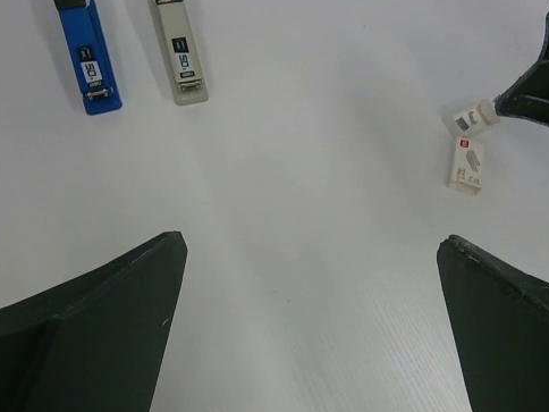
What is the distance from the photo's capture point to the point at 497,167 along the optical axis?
17.21 inches

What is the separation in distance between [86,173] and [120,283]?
320mm

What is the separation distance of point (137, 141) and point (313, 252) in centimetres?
18.9

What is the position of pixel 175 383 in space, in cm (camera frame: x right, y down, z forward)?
(-7.3, 13.1, 33.9)

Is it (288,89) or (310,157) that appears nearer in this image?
(310,157)

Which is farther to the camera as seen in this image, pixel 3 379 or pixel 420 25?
pixel 420 25

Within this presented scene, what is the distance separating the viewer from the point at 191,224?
386 mm

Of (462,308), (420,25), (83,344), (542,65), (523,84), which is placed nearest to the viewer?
(83,344)

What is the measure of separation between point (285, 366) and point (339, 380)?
1.75 inches

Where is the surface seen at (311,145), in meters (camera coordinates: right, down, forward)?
(0.036, -0.058, 0.426)

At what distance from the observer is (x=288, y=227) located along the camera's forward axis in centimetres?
39.3

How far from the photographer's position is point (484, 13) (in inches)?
20.56

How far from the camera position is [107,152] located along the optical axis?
1.326 ft

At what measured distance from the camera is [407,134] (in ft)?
1.449

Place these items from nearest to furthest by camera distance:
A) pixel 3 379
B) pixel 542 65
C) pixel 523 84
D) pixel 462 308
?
1. pixel 3 379
2. pixel 462 308
3. pixel 542 65
4. pixel 523 84

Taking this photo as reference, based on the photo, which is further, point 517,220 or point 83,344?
point 517,220

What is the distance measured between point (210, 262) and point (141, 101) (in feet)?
0.565

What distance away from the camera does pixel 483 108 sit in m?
0.463

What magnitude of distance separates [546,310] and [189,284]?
1.027ft

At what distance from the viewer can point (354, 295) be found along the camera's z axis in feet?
1.231

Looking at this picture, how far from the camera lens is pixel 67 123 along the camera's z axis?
0.412 meters

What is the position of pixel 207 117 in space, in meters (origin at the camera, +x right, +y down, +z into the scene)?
(-0.064, -0.085, 0.427)

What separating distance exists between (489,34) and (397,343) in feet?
1.265
